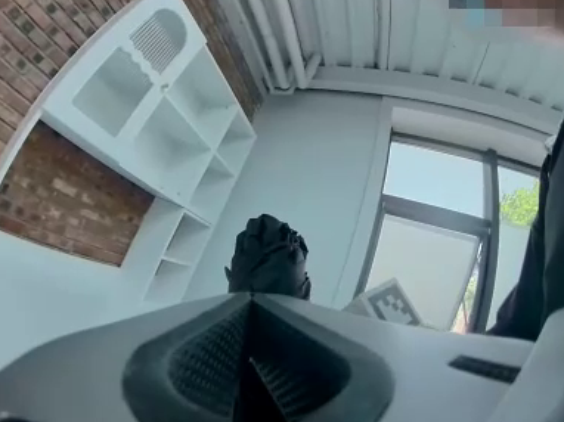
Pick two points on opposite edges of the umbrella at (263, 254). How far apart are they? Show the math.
True span ≈ 8.0 cm
Opposite edges: (233, 252), (305, 258)
Span in the image = sqrt((305 - 233)^2 + (258 - 252)^2) = 72 px
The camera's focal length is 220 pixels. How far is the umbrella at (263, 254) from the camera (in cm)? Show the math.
Depth = focal length * true span / span in the image = 220 * 8.0 / 72 = 24.4 cm
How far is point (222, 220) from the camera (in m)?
1.564
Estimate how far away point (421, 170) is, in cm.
156.0
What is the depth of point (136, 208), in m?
1.127
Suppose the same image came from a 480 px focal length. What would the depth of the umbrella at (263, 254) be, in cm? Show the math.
Depth = focal length * true span / span in the image = 480 * 8.0 / 72 = 53.3 cm
